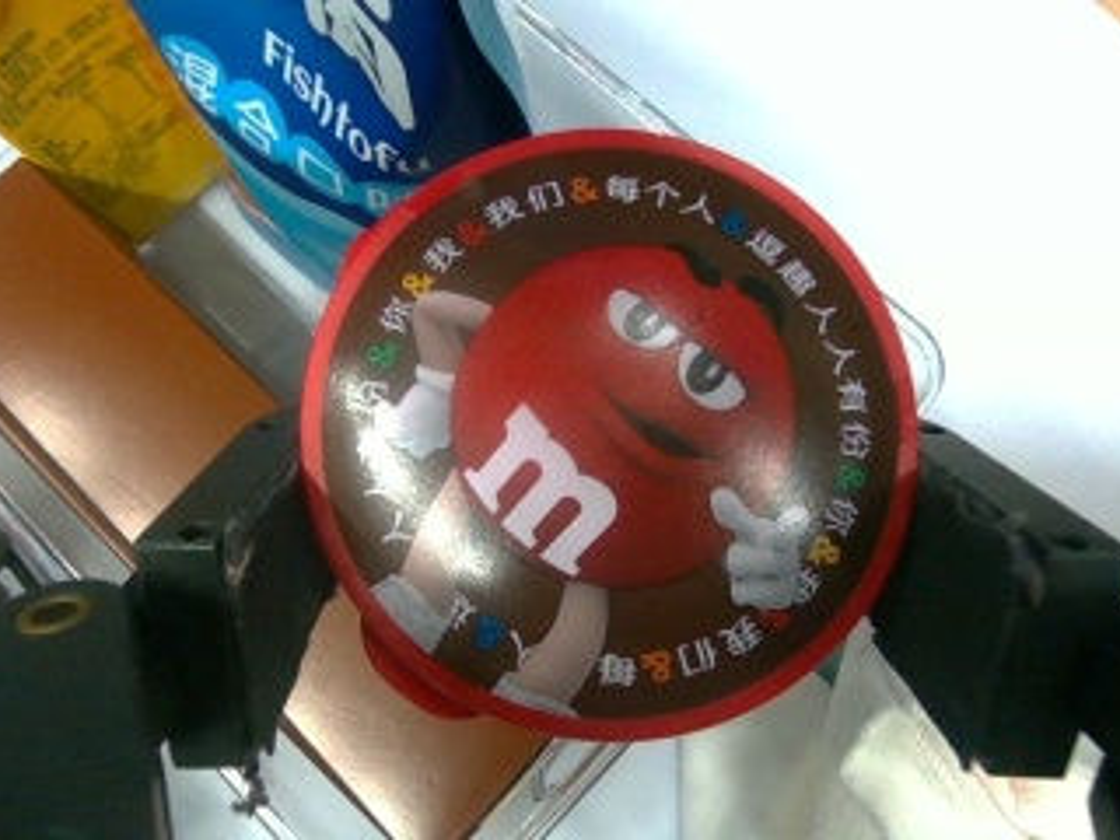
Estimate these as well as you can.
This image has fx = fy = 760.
How far should the jaws open to grab the round candy tin in m?

approximately 0.067 meters

How far does the camera sit from the blue snack bag in m?

approximately 0.112 meters

